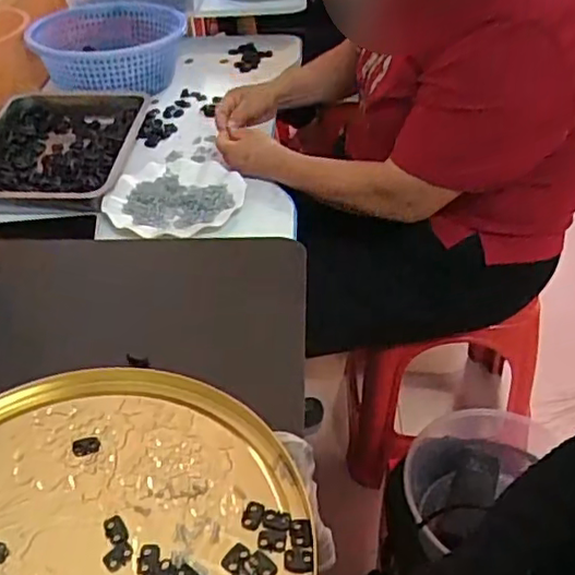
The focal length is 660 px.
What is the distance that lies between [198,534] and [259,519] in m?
0.040

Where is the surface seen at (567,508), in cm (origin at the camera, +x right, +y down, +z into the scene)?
(18.2, 14.3, 42.9)

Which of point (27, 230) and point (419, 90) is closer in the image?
point (419, 90)

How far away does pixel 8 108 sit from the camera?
1.094m

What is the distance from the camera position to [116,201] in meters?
0.894

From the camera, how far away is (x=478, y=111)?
0.762 metres

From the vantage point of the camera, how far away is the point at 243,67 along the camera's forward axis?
1.354 m

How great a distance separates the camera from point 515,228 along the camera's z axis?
91.0 cm

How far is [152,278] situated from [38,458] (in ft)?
0.895

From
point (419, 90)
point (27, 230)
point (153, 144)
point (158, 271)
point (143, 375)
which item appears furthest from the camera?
point (153, 144)

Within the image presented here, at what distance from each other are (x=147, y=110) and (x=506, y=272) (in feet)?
2.139

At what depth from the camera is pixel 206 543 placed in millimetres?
417

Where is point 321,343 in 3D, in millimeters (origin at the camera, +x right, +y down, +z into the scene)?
(50, 83, 986)

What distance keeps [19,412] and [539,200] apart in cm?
70.4

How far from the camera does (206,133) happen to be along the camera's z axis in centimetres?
108.5

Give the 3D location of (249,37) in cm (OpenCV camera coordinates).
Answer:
(-8.2, -53.9, 141.5)

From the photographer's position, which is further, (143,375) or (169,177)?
(169,177)

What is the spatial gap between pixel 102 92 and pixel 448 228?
660 millimetres

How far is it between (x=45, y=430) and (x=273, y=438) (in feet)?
0.557

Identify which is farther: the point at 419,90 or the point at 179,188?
the point at 179,188

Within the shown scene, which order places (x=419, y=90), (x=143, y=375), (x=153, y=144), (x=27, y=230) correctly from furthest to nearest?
(x=153, y=144) → (x=27, y=230) → (x=419, y=90) → (x=143, y=375)

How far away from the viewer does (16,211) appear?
884mm

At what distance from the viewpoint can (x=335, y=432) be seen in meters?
1.460
